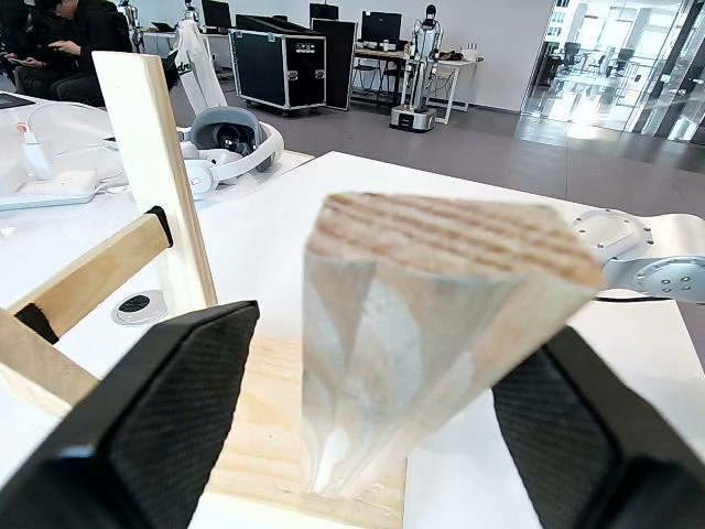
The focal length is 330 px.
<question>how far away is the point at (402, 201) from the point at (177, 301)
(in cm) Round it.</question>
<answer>26 cm</answer>
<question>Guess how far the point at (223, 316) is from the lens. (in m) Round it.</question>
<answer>0.08 m</answer>
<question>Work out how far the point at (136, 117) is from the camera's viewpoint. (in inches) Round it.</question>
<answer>8 in</answer>
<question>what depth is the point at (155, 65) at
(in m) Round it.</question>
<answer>0.19 m</answer>
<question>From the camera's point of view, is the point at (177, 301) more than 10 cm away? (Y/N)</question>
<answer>Y</answer>
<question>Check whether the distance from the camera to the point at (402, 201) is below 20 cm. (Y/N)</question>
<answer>Y</answer>
